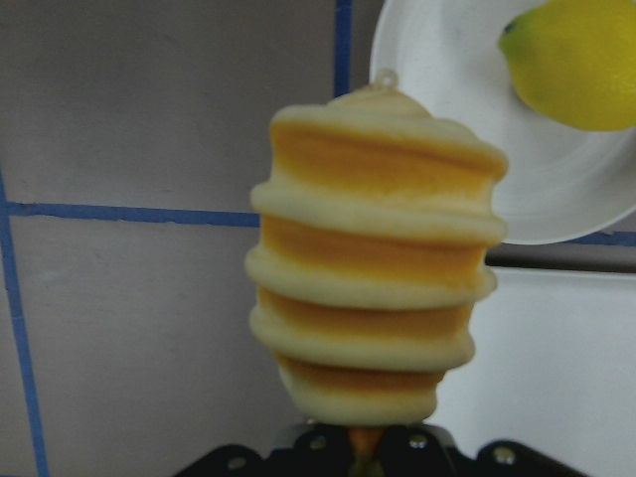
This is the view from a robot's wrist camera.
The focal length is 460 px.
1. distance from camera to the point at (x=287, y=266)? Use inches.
about 4.0 inches
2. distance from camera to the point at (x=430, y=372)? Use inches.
about 4.2 inches
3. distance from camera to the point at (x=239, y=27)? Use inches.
about 11.3 inches
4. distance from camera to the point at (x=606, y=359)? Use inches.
about 13.3 inches
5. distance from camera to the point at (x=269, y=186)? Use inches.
about 4.1 inches
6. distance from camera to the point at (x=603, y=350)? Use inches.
about 13.2 inches
